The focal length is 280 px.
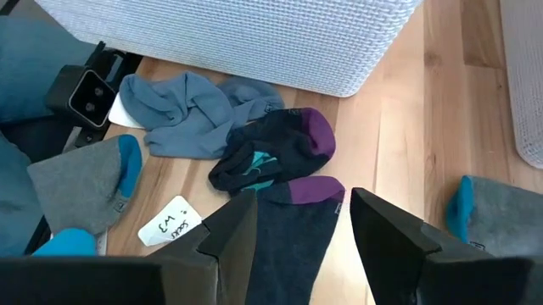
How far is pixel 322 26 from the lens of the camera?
19.8 centimetres

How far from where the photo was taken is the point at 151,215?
24.7cm

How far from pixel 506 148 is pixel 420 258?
0.283m

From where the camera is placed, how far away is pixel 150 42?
0.269m

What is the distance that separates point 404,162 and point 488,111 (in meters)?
0.111

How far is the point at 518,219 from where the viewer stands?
0.229 metres

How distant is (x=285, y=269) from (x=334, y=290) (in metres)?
0.043

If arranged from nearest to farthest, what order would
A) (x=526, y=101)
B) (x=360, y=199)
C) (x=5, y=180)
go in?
(x=360, y=199), (x=526, y=101), (x=5, y=180)

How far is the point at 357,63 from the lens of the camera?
0.744ft

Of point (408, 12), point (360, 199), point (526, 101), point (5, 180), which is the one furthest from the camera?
point (5, 180)

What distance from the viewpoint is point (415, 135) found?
272mm

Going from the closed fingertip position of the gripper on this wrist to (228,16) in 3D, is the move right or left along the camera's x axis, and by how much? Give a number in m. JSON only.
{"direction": "left", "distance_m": 0.046}

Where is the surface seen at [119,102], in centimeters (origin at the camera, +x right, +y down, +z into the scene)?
(-16.0, -5.4, 28.2)

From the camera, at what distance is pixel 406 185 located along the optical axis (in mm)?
252

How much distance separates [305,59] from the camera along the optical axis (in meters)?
0.238

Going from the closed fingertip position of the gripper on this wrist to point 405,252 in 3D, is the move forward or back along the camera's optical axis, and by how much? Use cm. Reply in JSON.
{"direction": "back", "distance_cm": 4.3}

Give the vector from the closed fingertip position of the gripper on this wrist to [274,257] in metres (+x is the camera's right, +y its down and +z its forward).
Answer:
(-0.011, 0.067, 0.115)

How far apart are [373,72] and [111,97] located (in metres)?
0.279

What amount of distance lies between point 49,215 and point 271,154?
19.4 cm

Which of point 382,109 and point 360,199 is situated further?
point 382,109

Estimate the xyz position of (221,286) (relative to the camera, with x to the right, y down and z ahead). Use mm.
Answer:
(-12, 30, 63)

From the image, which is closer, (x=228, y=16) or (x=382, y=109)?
(x=228, y=16)

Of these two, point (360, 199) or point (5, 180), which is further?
point (5, 180)

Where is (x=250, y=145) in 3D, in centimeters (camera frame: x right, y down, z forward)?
(-2.2, -0.8, 25.1)

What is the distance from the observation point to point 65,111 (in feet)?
0.781

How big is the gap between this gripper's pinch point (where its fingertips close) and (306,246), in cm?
13.3

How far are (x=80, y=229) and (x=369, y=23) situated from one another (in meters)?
0.266
